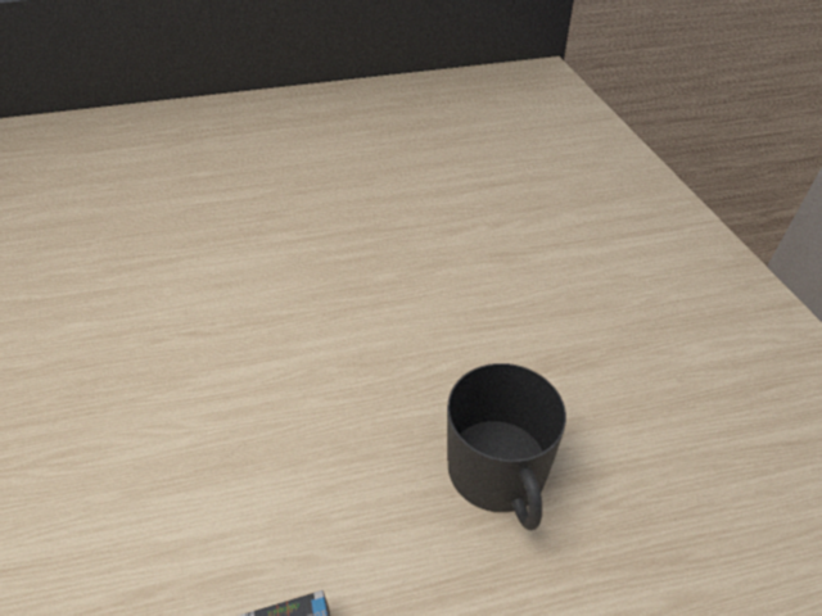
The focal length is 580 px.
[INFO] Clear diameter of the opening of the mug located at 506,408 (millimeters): 88
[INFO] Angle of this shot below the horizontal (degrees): 45
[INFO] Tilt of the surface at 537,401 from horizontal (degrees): 89
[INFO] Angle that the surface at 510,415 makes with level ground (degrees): 88
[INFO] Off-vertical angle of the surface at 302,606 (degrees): 90
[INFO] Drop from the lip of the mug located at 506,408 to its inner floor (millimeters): 81
